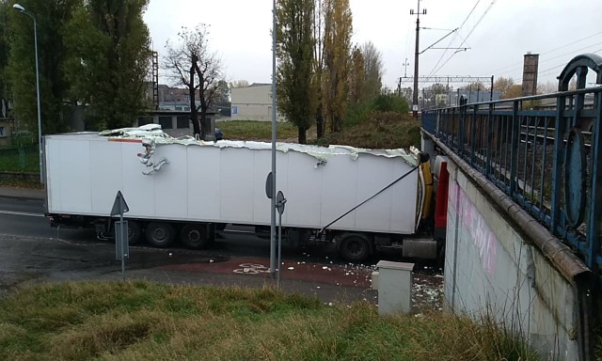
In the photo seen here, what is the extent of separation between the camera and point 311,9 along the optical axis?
3538 cm

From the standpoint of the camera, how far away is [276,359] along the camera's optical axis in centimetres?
487

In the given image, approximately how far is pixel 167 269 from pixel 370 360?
36.4 feet

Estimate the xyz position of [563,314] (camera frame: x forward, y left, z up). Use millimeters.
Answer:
(3131, -1653, -843)

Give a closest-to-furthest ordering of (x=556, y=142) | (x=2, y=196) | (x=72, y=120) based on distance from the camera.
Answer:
(x=556, y=142)
(x=2, y=196)
(x=72, y=120)

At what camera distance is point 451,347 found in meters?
3.84

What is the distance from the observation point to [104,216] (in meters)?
17.1

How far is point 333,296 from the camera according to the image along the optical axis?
12.3m

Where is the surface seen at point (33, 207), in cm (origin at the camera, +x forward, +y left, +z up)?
(2317, 1245, -125)

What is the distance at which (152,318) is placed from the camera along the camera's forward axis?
829 centimetres

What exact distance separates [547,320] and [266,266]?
1201 centimetres

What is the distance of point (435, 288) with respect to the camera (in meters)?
12.9

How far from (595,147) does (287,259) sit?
13.3 metres

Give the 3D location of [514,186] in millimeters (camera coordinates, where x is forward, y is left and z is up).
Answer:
(5176, -2214, -64)

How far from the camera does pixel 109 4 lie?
29094mm

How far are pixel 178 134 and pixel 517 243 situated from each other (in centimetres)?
4132

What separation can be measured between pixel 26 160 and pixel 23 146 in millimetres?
4970

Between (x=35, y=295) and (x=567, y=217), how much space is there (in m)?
10.1

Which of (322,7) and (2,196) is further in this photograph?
(322,7)

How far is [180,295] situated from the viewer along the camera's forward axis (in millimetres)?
9883

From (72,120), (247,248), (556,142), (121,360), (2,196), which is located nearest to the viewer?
(556,142)

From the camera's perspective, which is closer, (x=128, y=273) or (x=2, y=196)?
(x=128, y=273)

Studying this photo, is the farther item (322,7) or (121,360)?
(322,7)
